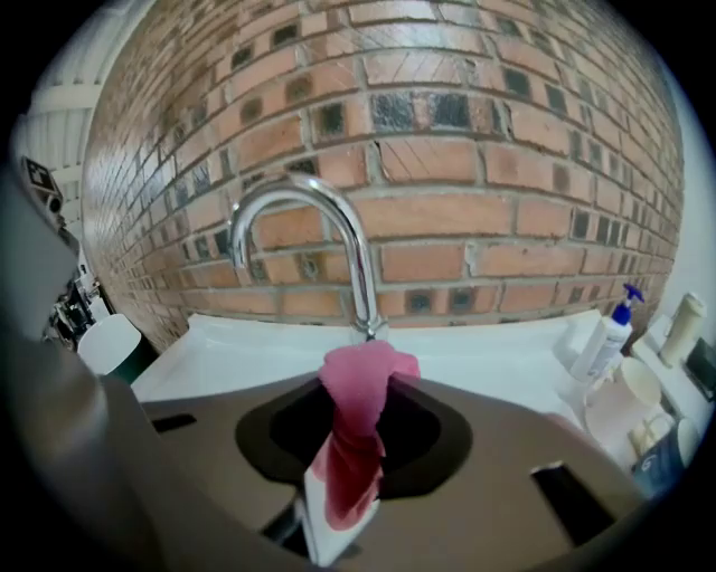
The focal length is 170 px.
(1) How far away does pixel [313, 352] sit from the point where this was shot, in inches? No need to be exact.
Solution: about 11 in
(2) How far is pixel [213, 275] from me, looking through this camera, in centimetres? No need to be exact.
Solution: about 29 cm
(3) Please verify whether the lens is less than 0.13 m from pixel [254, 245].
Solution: no
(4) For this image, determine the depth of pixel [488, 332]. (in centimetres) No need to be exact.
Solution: about 23 cm
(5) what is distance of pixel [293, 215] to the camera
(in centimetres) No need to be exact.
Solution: about 21 cm
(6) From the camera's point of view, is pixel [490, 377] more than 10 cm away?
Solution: yes
